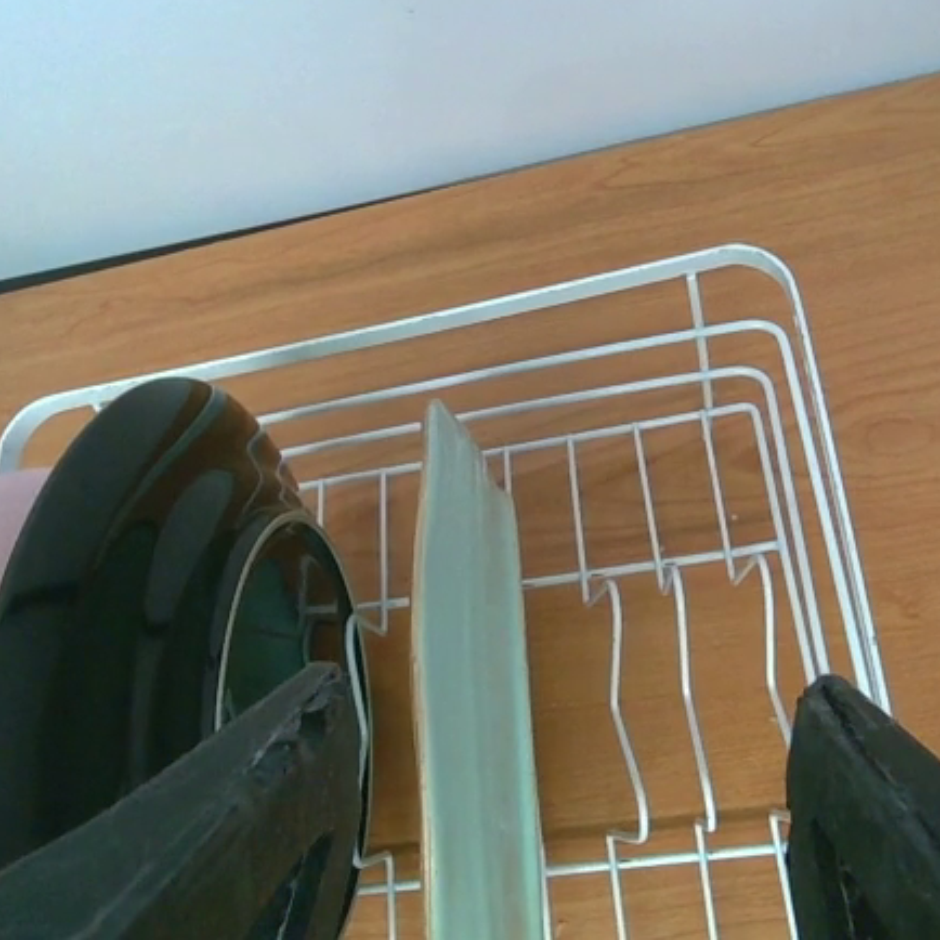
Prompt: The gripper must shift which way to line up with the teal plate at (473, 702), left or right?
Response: Left

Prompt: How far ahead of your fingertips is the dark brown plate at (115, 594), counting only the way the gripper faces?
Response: Around 8.0 centimeters

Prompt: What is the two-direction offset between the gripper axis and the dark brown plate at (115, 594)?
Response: 10.6 centimeters left / 5.2 centimeters down

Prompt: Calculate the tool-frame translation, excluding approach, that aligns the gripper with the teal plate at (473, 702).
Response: 2.4 centimeters left / 7.0 centimeters down

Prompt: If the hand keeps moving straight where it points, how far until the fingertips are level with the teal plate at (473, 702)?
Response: Around 6.7 centimeters

